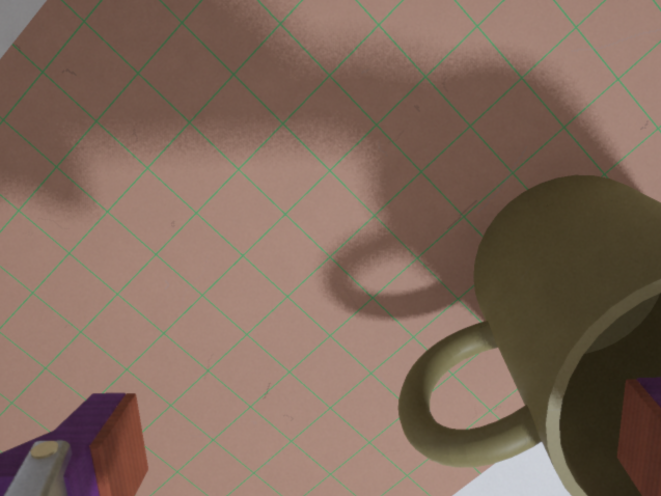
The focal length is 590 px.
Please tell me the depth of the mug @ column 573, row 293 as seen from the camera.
140mm.

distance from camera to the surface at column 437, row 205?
215mm.

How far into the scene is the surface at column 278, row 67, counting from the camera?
203mm.

